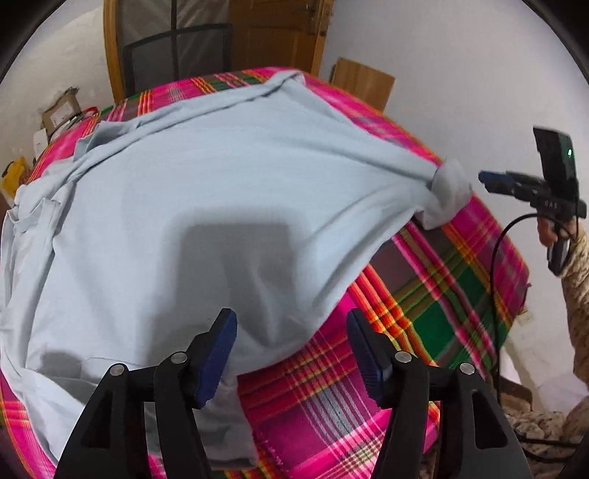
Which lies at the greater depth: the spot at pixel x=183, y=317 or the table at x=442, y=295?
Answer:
My answer is the table at x=442, y=295.
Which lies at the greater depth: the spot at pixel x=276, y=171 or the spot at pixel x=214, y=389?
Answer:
My answer is the spot at pixel x=276, y=171.
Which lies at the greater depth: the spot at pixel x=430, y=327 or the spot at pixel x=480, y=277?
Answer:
My answer is the spot at pixel x=480, y=277.
